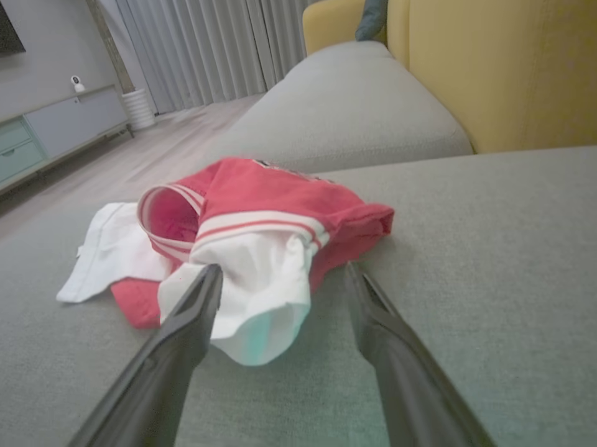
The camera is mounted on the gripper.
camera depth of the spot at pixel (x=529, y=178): 28.5 centimeters
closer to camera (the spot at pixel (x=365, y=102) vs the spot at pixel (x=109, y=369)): the spot at pixel (x=109, y=369)
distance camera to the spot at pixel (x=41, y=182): 223.3 centimeters
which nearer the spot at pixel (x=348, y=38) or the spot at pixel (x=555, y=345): the spot at pixel (x=555, y=345)
